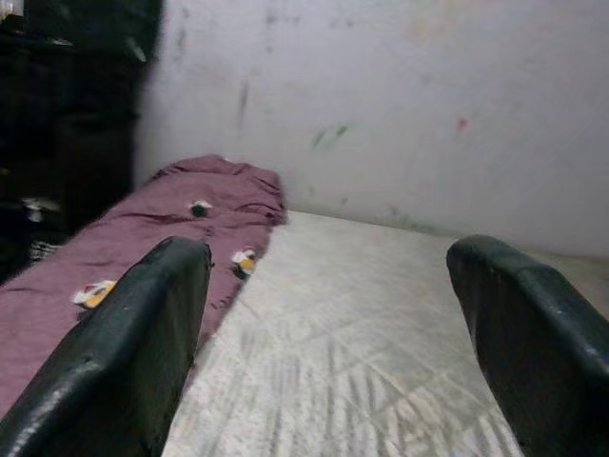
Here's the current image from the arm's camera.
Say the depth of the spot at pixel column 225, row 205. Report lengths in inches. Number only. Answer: 46.1
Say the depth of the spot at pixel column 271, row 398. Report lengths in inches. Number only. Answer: 24.0
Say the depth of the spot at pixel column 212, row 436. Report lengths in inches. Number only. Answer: 21.1
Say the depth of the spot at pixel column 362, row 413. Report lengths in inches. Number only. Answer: 23.8
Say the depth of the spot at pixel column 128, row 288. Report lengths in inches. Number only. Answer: 2.7
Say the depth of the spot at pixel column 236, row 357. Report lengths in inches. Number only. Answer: 26.7
